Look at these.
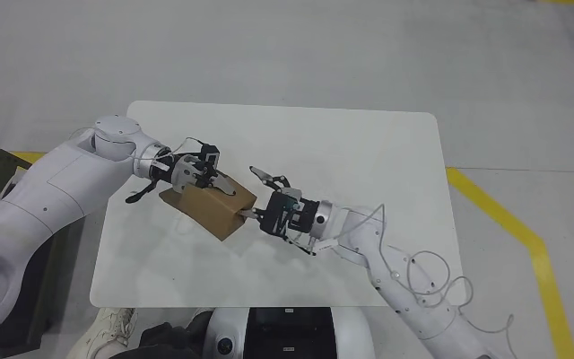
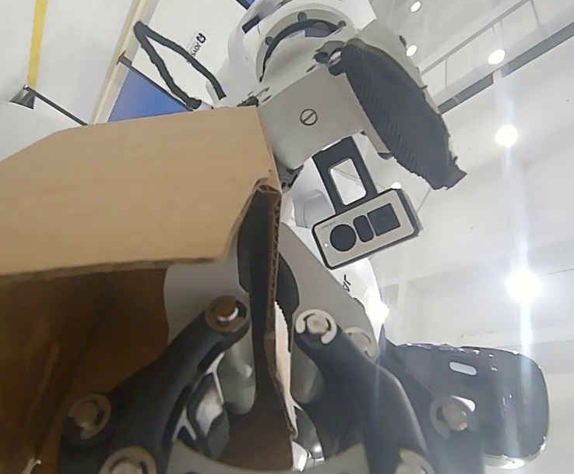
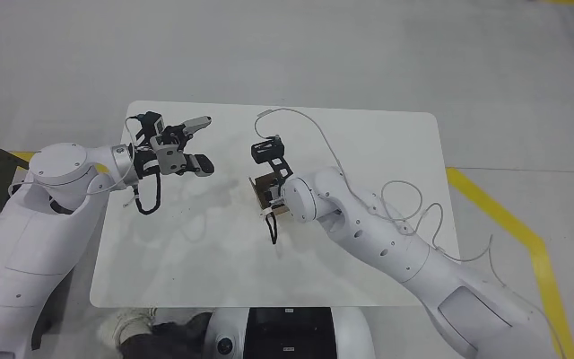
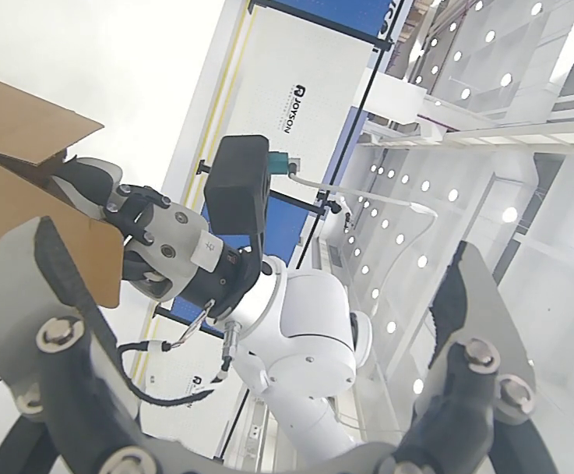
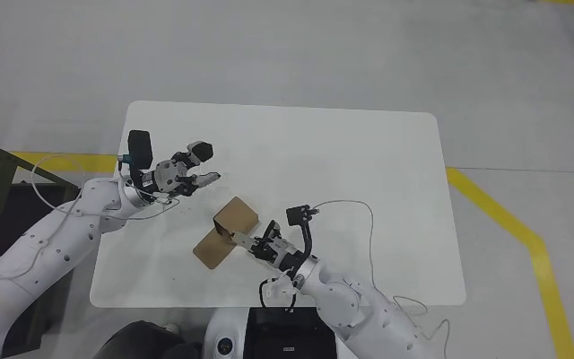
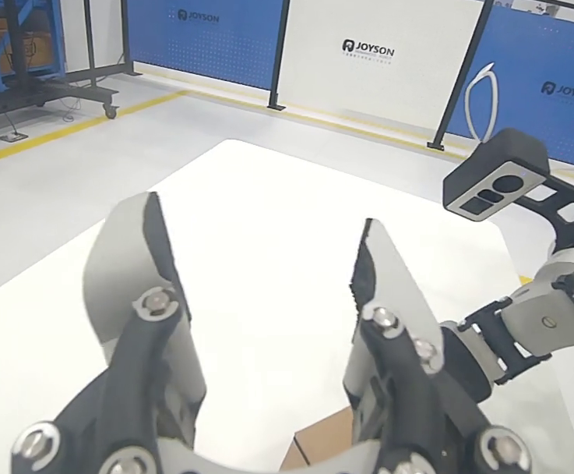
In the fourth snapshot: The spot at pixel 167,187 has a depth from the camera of 9 ft.
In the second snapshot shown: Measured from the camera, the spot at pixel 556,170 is 15 ft away.
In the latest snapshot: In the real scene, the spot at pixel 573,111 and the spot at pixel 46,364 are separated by 11 ft, point to point.
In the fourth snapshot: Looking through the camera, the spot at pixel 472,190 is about 20 ft away.
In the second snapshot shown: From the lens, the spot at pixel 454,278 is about 16 ft away.
